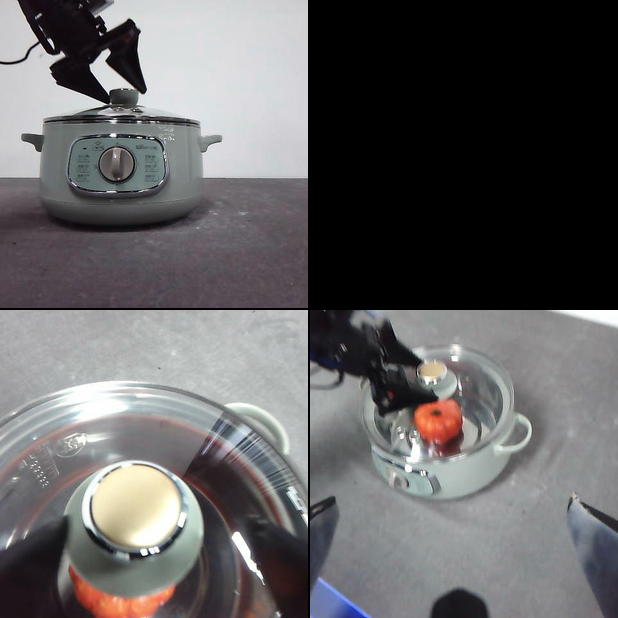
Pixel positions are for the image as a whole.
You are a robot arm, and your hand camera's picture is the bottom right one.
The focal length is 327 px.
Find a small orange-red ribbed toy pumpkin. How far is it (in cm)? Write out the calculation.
Position in the image: (438, 420)
Endpoints: (416, 429), (461, 418)
Size in pixels = √((461 - 416)² + (429 - 418)²) = 46 px
Real size ≈ 7.5 cm
Depth = focal length × real size / size in pixels = 327 × 7.5 / 46 = 53.3 cm
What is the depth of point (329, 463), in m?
0.620
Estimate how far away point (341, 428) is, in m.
0.665
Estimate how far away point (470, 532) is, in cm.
52.2
